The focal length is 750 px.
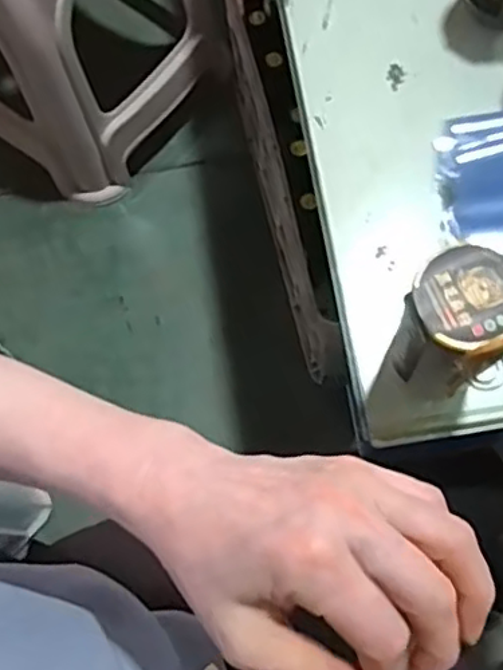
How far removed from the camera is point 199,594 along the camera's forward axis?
0.30 m

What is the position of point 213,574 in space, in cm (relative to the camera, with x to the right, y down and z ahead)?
(-1.5, 9.5, 29.6)

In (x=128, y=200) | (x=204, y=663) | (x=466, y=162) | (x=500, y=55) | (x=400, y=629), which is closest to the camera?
(x=400, y=629)

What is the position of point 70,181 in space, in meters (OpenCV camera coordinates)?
(-0.291, -0.247, 1.229)

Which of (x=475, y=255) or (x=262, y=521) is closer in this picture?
(x=262, y=521)

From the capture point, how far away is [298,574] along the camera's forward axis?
275 millimetres

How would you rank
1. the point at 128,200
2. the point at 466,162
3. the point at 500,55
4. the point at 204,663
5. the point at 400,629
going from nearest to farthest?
1. the point at 400,629
2. the point at 204,663
3. the point at 466,162
4. the point at 500,55
5. the point at 128,200

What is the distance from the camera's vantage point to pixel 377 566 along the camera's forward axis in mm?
284

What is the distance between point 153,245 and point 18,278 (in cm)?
22.7

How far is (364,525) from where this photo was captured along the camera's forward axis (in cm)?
28.8

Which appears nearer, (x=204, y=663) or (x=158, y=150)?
(x=204, y=663)

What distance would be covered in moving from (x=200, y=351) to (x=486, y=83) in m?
0.68

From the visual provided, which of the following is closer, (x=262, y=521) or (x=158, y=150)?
(x=262, y=521)

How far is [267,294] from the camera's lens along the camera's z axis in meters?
1.18

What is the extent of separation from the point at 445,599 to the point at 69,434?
180 mm

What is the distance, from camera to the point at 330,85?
0.62 m

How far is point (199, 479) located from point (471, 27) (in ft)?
1.62

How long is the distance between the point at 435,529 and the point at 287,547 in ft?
0.20

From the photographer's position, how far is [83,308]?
4.010ft

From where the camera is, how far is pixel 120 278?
4.022 ft

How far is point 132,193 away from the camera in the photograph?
1253 mm

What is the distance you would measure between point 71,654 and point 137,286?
0.86 metres

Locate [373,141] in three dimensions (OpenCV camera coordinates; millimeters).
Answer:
(100, -157, 611)
